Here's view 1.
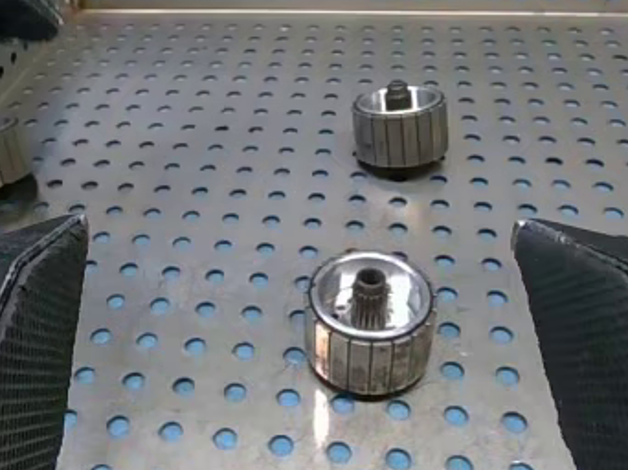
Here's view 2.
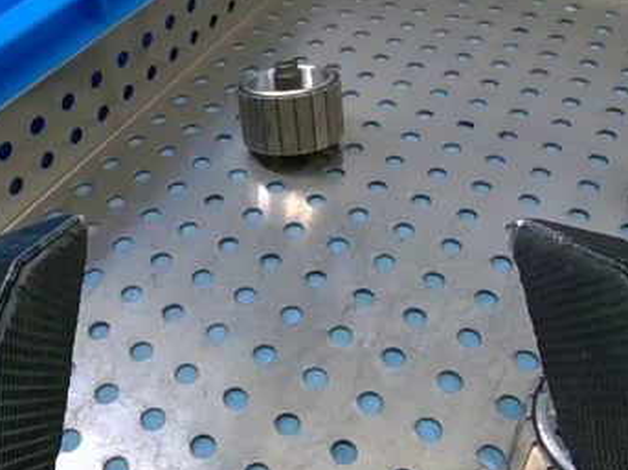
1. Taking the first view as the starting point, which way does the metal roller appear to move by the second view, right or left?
left
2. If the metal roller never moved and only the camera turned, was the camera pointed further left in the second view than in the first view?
no
